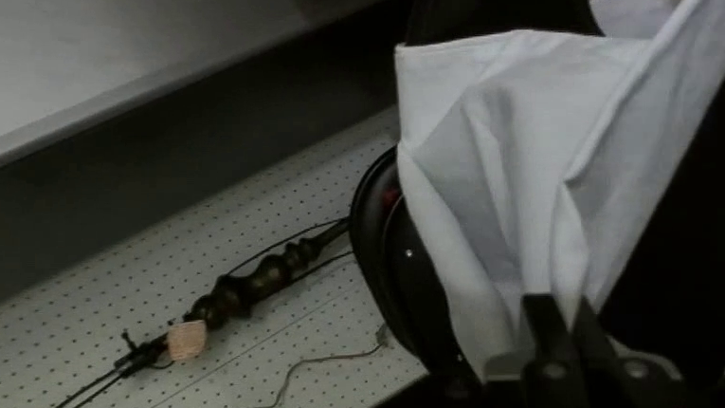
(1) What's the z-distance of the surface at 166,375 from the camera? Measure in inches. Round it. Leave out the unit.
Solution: 49
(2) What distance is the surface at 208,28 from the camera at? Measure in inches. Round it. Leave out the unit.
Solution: 32
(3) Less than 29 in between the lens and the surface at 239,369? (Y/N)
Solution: N
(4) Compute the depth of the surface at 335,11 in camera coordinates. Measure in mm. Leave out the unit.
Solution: 853
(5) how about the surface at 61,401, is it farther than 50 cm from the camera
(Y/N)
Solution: Y
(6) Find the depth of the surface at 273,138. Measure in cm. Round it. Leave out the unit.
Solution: 134
